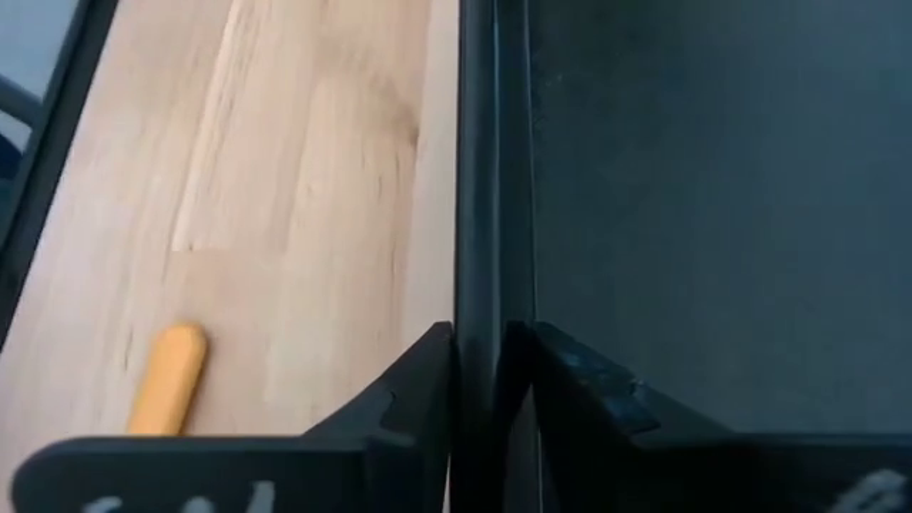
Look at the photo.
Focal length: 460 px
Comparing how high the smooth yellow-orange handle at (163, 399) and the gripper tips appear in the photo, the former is lower.
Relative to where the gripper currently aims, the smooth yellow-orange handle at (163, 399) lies 10.8 centimetres left and 4.2 centimetres down.
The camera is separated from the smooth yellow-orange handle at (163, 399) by 15.3 centimetres.
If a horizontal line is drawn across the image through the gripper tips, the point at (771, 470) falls below it.
